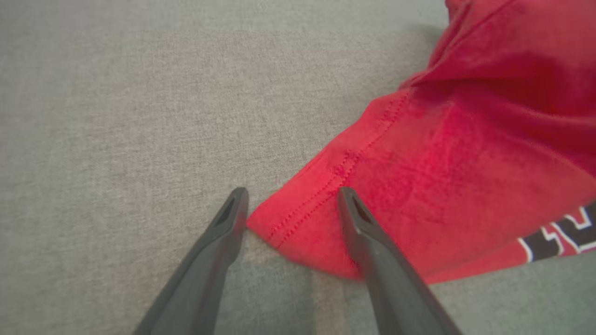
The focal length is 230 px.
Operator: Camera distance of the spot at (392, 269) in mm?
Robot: 66 mm
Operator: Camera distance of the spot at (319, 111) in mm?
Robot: 138 mm
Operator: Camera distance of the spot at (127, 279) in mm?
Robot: 87 mm
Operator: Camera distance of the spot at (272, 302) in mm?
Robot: 91 mm
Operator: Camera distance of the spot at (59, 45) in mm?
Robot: 137 mm
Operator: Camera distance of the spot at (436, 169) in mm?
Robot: 110 mm
